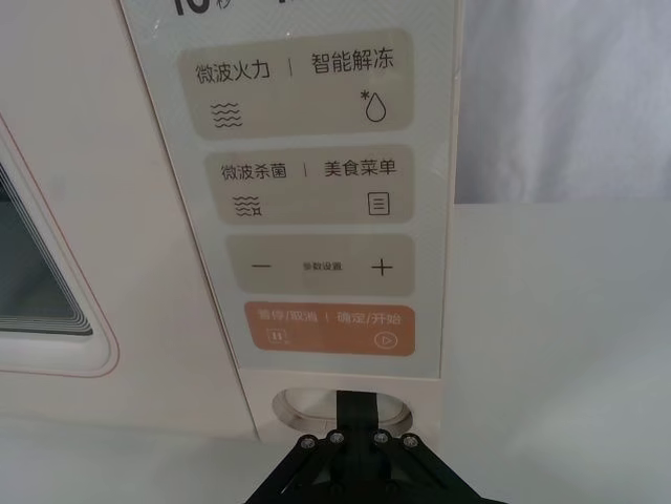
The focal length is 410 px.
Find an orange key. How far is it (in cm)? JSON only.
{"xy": [330, 329], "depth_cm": 14.4}
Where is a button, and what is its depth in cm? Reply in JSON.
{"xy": [298, 404], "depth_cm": 17.5}
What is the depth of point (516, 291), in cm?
28.5
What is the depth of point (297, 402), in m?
0.174
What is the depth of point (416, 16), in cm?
9.0
